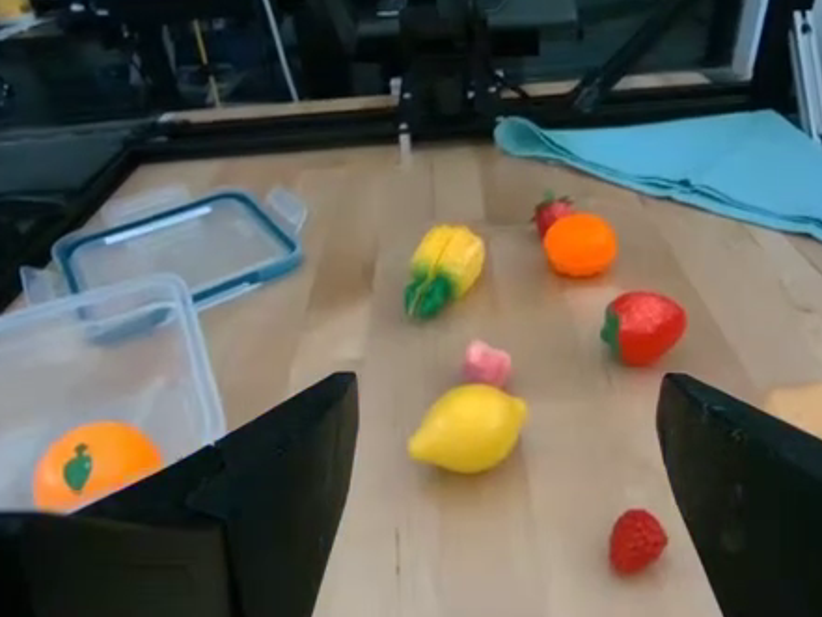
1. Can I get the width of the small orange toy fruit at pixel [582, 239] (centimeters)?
5.3 centimeters
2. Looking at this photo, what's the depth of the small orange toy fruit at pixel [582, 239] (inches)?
17.2 inches
